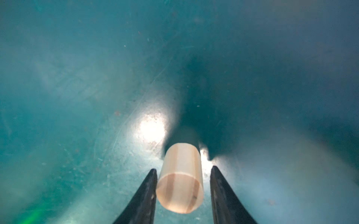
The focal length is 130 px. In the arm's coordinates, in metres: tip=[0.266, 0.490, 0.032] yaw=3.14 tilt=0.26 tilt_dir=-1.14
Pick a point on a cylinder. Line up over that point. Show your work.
Cylinder: pixel (180, 174)
Going straight down, the gripper lands at: (179, 175)
Gap right in the image ≈ 0.003 m
Gap up in the image ≈ 0.014 m
Image right, in the arm's axes = (cos(yaw), sin(yaw)) = (cos(3.14), sin(3.14)) = (-1.000, 0.002)
Image up, in the arm's axes = (-sin(yaw), cos(yaw)) = (-0.002, -1.000)
Move = gap right × image right + gap up × image up = 0.003 × (-1.000, 0.002) + 0.014 × (-0.002, -1.000) = (-0.003, -0.014) m
Goal = tip + move = (0.266, 0.490) + (-0.003, -0.014) = (0.263, 0.476) m
Distance to move = √((-0.003)² + (-0.014)²) = 0.014 m
Lined up to begin with (within 0.02 m)? 0.014 < 0.02, so yes
